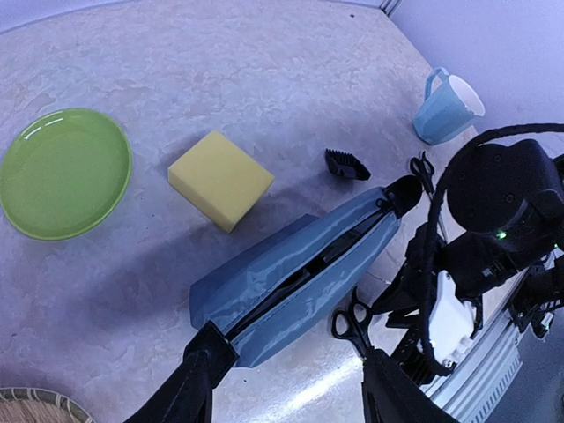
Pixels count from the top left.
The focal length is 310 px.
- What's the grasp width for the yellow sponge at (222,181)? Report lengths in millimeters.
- roughly 83 millimeters
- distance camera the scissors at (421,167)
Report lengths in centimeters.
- roughly 45 centimeters
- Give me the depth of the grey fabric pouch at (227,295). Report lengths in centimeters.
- roughly 18 centimeters
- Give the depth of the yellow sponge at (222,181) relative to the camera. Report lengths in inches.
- roughly 12 inches
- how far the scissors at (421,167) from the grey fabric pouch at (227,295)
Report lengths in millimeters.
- roughly 384 millimeters
